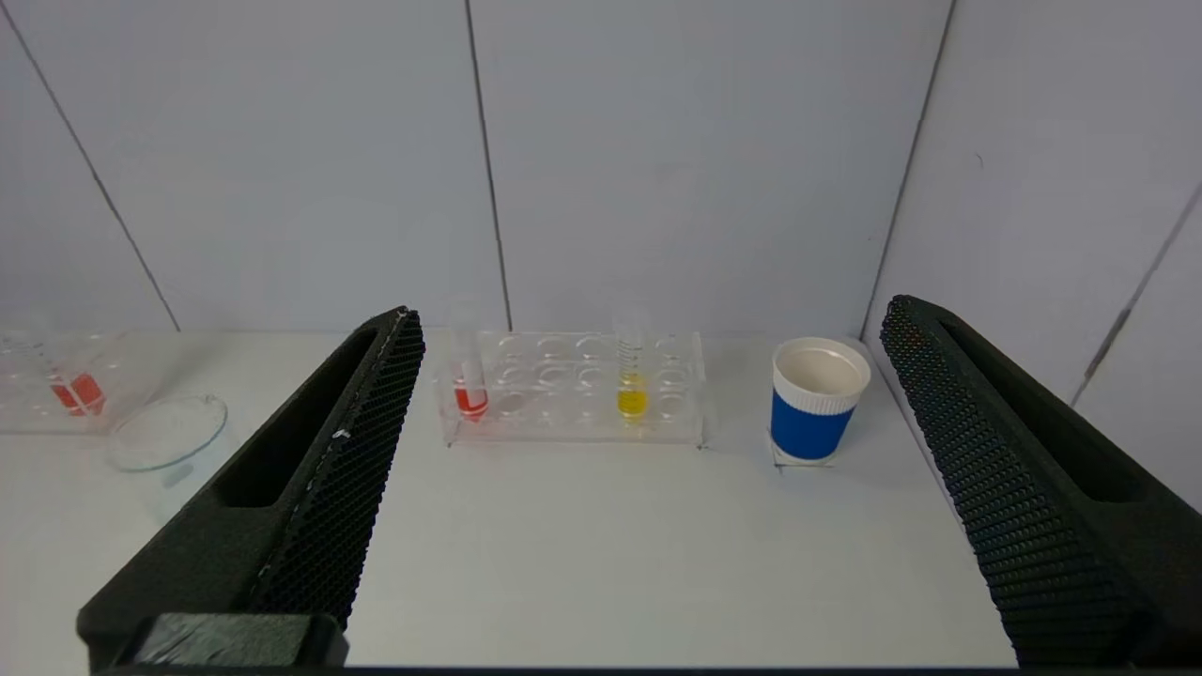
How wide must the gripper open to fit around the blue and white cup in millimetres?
65 mm

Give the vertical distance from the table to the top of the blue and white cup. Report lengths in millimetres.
89 mm

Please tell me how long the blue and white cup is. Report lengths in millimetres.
106 mm

